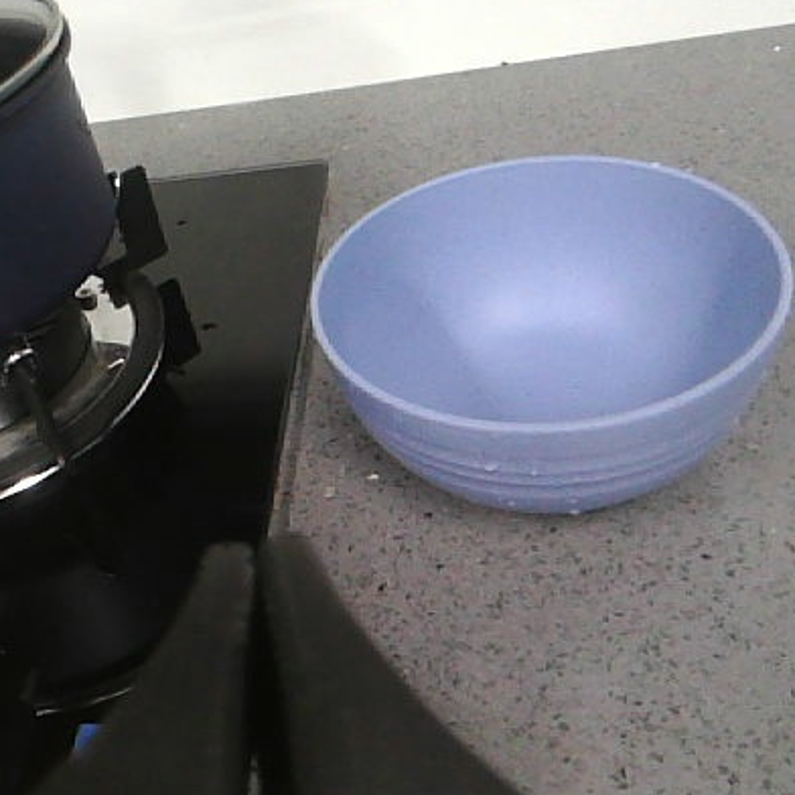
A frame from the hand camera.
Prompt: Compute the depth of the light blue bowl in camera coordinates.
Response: About 395 mm

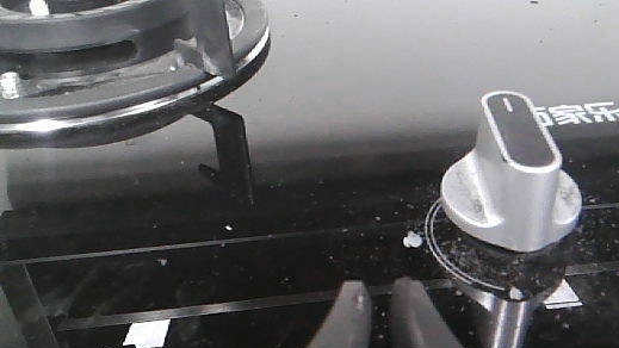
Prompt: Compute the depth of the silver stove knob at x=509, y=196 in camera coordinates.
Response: About 163 mm

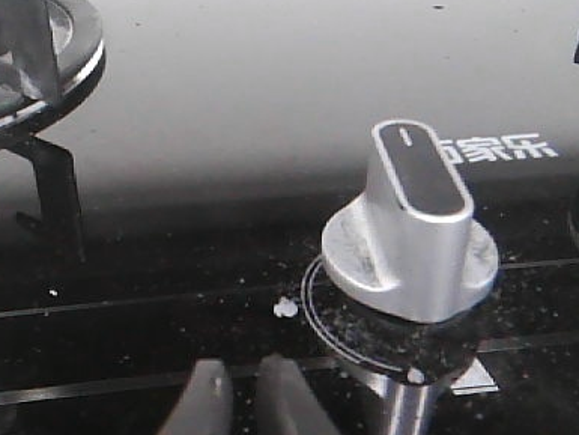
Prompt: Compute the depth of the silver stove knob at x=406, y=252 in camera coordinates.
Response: About 163 mm

